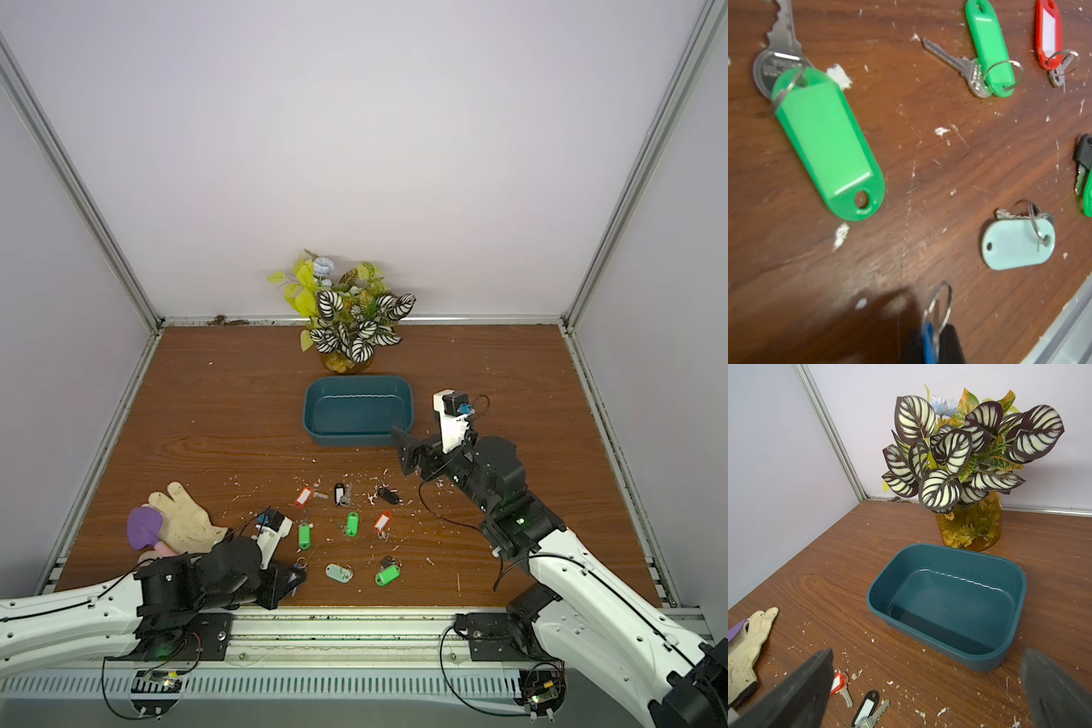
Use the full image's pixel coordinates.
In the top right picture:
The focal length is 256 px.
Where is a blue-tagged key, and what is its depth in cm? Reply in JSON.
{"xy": [929, 338], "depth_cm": 8.3}
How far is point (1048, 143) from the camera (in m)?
0.16
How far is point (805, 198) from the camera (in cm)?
8.1
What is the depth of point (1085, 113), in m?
0.19
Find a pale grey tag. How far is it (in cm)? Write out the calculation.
Location: (1018, 241)
Opposite edges: (1016, 219), (1020, 266)
Apparent size = sqrt((1020 - 1016)^2 + (266 - 219)^2) = 47 px
True size ≈ 2.3 cm
Depth = focal length * true size / apparent size = 256 * 2.3 / 47 = 12.5 cm
